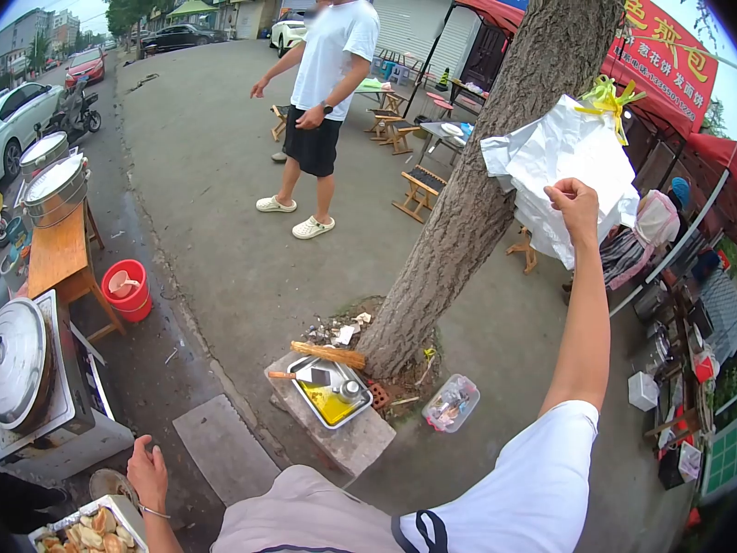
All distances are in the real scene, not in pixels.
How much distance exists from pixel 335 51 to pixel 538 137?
1035mm

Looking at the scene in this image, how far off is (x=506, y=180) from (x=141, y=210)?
2675 mm

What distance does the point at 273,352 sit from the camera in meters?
1.437

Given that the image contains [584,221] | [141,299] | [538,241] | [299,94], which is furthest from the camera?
[141,299]

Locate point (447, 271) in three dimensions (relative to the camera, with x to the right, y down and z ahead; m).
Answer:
(0.231, -0.015, 0.811)

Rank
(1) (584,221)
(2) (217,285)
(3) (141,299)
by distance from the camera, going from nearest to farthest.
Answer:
(1) (584,221)
(3) (141,299)
(2) (217,285)

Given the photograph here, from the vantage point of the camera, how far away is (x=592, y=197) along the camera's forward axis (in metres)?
0.334

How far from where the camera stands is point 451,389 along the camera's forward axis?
1338 mm

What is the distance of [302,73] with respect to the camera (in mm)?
1103

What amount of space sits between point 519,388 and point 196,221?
2.555 m

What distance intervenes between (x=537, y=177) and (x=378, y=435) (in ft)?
3.809

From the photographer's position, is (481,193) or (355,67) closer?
(481,193)

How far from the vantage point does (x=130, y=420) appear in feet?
3.113

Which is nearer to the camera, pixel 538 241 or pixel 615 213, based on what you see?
pixel 615 213

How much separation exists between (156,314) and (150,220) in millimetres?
936

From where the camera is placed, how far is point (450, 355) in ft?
5.256

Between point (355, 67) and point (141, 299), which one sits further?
point (141, 299)

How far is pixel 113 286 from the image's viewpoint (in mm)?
1172

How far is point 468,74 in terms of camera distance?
5.130 meters

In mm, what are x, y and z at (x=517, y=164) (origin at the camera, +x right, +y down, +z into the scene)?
(273, -201, 439)

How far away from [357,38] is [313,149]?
64.0cm

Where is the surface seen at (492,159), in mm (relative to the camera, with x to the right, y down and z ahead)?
(252, -235, 504)

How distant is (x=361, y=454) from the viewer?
1.054m
